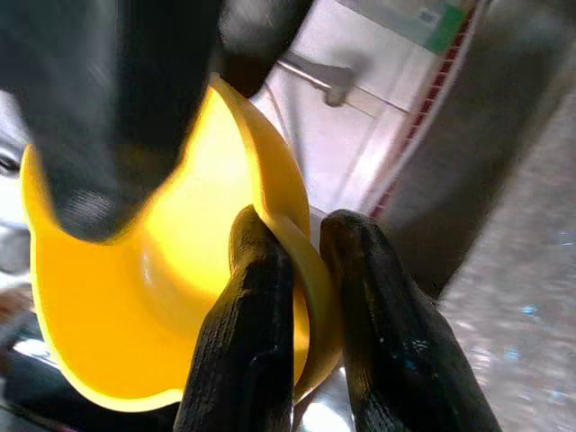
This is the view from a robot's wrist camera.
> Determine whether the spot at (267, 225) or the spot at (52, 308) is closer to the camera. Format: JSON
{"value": "spot at (267, 225)"}
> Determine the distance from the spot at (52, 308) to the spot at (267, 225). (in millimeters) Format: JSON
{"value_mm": 116}
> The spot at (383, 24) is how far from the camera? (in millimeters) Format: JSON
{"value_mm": 541}
